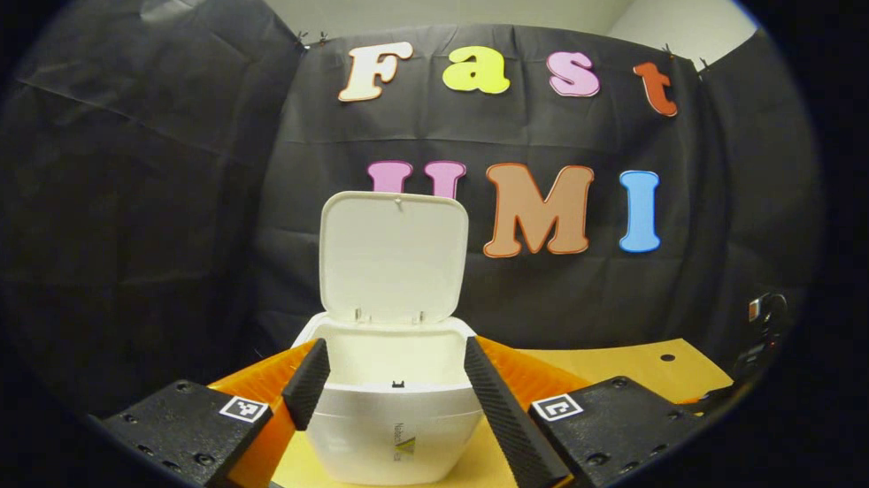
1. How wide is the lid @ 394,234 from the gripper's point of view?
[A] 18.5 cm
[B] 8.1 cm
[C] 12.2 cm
A
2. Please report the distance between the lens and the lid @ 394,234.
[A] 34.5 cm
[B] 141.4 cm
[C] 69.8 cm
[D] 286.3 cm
A
